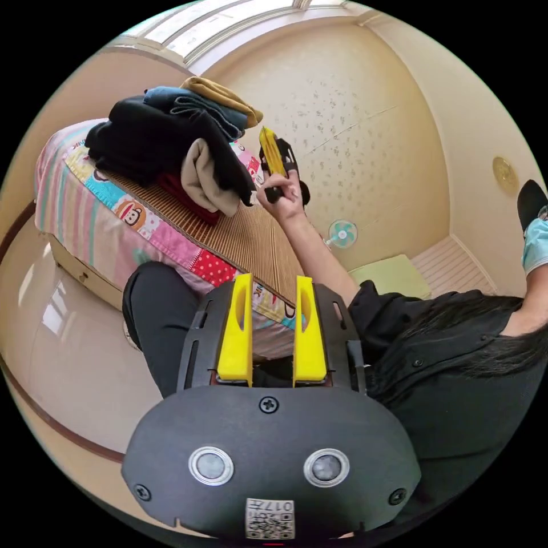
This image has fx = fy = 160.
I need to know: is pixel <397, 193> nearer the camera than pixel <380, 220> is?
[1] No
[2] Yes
2
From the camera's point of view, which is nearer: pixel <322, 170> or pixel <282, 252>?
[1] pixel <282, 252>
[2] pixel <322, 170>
1
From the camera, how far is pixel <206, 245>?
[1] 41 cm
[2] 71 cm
1
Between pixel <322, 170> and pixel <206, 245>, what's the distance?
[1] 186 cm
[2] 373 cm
1
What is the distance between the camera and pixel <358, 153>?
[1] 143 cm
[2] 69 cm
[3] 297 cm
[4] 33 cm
1
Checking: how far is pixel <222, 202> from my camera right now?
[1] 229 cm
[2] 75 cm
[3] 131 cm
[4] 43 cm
4
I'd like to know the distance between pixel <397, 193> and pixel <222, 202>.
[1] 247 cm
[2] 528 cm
1
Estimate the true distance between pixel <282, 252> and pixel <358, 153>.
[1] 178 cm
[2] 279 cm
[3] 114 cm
1
